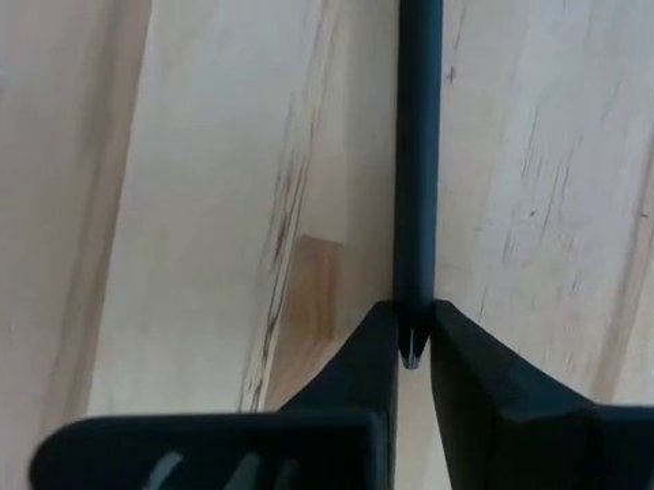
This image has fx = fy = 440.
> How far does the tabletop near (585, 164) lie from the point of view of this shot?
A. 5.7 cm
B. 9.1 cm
B
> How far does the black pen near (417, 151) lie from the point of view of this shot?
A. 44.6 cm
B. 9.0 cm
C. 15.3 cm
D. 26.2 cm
B
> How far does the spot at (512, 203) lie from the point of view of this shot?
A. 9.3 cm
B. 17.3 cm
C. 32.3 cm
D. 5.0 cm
A
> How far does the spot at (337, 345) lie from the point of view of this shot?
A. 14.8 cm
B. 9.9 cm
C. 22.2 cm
B
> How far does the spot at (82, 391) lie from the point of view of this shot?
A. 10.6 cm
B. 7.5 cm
A
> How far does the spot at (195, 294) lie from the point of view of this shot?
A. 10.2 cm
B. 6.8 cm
A
